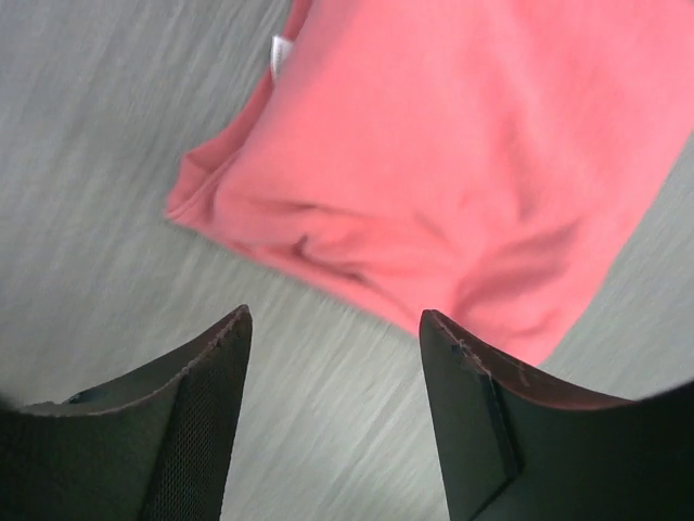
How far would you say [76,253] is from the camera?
9.08 inches

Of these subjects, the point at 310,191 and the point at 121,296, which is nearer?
the point at 310,191

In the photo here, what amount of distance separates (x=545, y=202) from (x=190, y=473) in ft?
0.612

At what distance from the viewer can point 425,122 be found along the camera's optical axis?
192 millimetres

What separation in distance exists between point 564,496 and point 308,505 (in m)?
0.258

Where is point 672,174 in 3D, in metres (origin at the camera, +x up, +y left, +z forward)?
(0.053, -0.195, 0.253)

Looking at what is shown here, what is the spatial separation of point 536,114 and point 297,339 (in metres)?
0.174

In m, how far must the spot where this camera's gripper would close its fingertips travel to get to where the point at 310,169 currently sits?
0.073

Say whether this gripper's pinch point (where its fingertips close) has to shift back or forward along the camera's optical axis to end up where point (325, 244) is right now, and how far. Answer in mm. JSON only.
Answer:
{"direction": "forward", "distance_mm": 59}

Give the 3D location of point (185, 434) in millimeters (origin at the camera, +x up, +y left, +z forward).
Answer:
(-35, 33, 87)

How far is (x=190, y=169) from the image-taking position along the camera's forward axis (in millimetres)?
227

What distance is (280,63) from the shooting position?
0.216 m

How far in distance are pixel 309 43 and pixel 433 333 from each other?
140mm

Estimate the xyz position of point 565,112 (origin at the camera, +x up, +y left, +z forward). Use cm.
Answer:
(7.1, -10.3, 19.9)

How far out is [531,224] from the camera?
0.207 meters

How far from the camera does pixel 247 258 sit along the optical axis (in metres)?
0.238

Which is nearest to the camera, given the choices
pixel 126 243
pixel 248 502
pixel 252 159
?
pixel 252 159

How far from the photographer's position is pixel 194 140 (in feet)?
0.736

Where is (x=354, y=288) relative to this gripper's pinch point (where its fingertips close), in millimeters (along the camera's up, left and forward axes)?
(5, -6, 74)

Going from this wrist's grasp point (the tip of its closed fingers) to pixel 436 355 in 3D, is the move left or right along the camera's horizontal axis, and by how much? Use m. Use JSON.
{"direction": "right", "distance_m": 0.029}

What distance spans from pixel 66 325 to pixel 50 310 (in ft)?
0.038

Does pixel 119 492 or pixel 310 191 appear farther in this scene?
pixel 310 191

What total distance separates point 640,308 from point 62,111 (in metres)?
0.355

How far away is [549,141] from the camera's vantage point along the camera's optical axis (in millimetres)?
199

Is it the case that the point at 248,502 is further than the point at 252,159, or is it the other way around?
the point at 248,502

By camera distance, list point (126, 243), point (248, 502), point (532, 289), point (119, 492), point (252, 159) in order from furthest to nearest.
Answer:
point (248, 502)
point (126, 243)
point (532, 289)
point (252, 159)
point (119, 492)

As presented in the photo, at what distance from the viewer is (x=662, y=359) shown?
0.919ft
